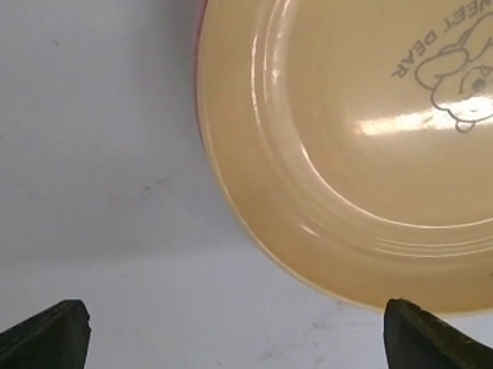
Operator: Figure out whether the yellow-orange plate at pixel x=469, y=82 lies left or right of the hand. Tell me briefly.
Robot: Confirmed: right.
Operator: Along the approach vector, what's the offset from the TCP to the yellow-orange plate at pixel x=469, y=82? No need to be exact. Answer in a sentence.
Robot: It's 10 centimetres.
